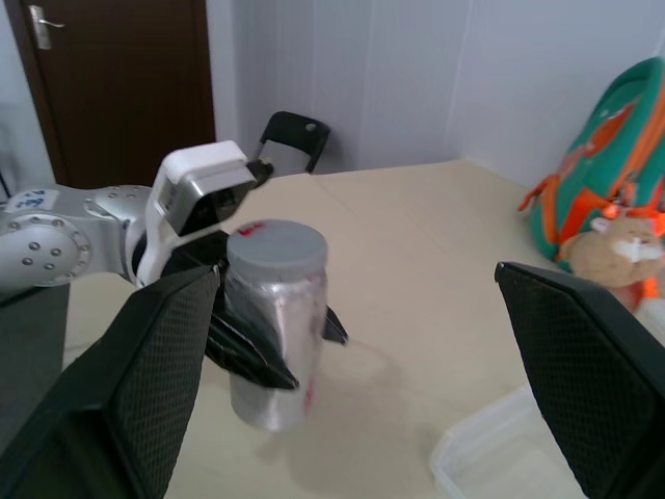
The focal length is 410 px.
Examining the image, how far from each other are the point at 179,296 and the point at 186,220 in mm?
125

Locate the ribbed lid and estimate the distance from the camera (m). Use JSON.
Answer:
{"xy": [277, 248], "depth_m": 0.181}

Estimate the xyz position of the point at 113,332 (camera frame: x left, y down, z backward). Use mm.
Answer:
(35, 14, -67)

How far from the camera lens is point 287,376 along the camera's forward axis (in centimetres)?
17.9

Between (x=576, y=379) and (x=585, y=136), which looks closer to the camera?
(x=576, y=379)

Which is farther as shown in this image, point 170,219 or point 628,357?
point 170,219

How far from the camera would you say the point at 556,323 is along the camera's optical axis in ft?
0.246

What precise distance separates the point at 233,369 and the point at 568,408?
0.145 m

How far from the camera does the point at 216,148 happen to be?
0.194 meters

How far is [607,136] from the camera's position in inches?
18.21

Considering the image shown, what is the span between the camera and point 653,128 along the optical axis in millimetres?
408

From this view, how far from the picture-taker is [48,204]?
0.254 meters

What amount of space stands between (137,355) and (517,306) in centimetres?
7.7

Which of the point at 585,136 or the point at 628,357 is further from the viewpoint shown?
the point at 585,136

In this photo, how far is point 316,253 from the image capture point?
0.597 feet

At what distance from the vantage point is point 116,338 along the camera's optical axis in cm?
6.5

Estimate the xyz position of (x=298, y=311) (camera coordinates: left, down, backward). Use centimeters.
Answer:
(1.2, 2.7, -17.7)

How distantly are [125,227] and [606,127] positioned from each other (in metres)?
0.516
